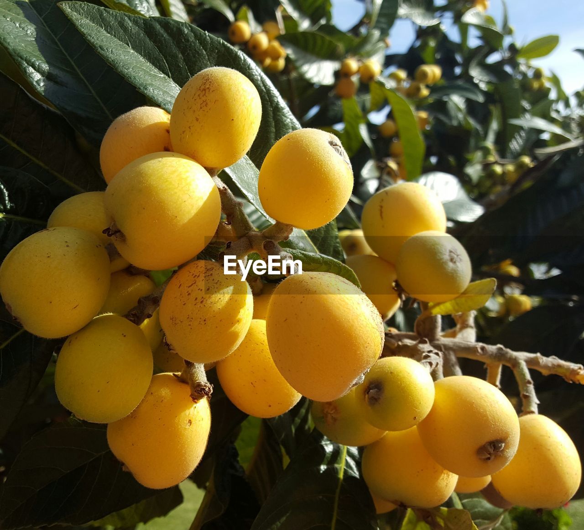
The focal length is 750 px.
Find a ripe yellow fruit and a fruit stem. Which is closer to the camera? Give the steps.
Ripe yellow fruit: at (323, 334), depth ≈ 23.6 cm
Fruit stem: at (196, 381), depth ≈ 26.2 cm
Depths: 23.6 < 26.2
Answer: ripe yellow fruit
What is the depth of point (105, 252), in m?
0.252
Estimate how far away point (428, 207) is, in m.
0.357
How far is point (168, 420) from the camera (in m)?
0.261
